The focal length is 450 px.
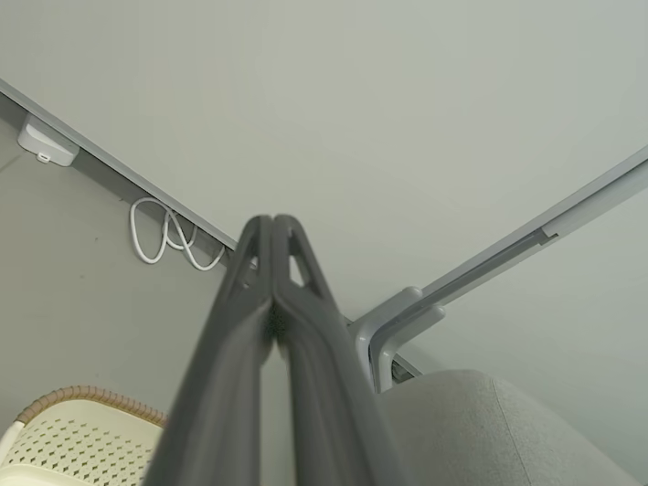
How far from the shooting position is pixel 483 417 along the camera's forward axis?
630mm

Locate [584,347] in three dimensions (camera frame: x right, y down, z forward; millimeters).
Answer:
(578, 231, 1060)

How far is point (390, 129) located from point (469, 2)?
20.9 centimetres

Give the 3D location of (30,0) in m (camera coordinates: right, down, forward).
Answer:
(-0.414, -0.342, 0.562)

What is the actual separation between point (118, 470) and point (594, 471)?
0.62 m

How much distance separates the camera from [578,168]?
77.2 centimetres

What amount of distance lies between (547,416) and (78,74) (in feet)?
2.84

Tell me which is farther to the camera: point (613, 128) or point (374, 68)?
point (613, 128)

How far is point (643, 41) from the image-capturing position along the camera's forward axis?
0.64 metres

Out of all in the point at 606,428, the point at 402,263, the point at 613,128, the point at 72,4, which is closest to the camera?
the point at 72,4

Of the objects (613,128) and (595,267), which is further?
(595,267)

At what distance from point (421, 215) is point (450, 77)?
10.05 inches

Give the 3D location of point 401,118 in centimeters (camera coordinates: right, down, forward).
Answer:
(12.3, -19.7, 70.2)

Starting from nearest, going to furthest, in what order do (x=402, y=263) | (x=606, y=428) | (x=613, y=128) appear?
(x=613, y=128) → (x=402, y=263) → (x=606, y=428)

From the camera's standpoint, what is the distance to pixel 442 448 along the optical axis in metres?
0.62

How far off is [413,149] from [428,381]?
1.195ft

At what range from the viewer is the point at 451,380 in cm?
69.7

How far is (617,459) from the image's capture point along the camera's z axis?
136.7cm

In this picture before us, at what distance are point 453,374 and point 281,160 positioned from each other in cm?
42.7

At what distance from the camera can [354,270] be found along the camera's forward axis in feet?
2.98

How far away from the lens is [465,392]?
2.201 feet

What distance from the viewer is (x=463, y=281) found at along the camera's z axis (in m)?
0.94
